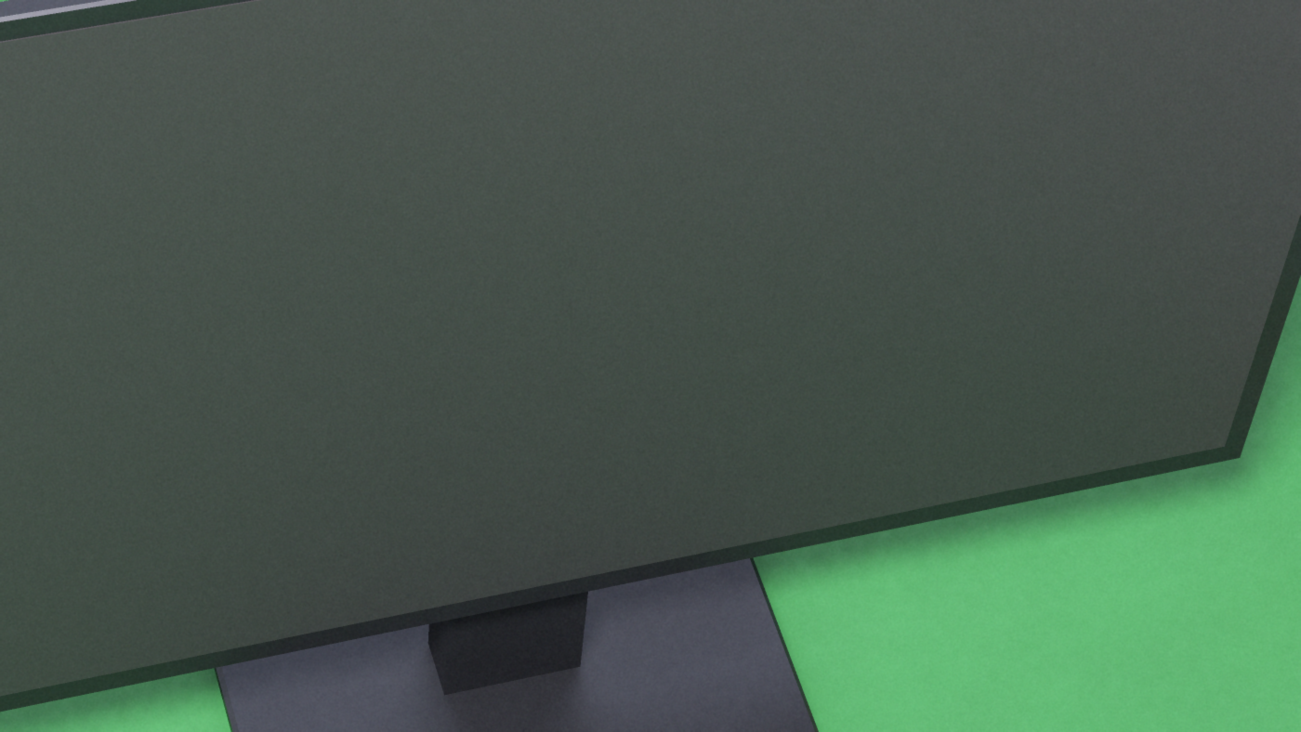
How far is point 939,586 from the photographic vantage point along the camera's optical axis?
149.8 centimetres

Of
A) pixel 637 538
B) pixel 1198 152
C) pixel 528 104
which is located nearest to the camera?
pixel 528 104

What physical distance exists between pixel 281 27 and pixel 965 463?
0.400 meters

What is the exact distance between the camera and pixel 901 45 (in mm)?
1190

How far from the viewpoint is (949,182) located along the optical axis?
125.5 centimetres

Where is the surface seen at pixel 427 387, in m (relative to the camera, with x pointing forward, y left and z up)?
(1.260, 0.076, -0.007)

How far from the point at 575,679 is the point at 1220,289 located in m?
0.296

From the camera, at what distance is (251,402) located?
123.8 cm

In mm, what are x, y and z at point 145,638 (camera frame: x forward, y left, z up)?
(1329, 181, -98)

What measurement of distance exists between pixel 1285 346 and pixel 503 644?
0.387 metres

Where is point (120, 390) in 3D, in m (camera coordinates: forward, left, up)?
(1.212, 0.174, -0.008)

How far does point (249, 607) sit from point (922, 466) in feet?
0.845

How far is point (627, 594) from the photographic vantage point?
147.2 centimetres

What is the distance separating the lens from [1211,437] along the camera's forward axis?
1.433 m

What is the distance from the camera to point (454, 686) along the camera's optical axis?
4.706 feet

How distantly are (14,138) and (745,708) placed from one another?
45.6 centimetres

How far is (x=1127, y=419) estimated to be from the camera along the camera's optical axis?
140.5 centimetres

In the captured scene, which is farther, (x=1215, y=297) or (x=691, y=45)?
(x=1215, y=297)

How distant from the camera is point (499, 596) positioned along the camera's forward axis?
1376 mm

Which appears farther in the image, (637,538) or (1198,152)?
(637,538)

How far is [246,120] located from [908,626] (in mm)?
460

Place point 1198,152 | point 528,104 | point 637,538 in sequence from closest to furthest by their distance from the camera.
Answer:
1. point 528,104
2. point 1198,152
3. point 637,538
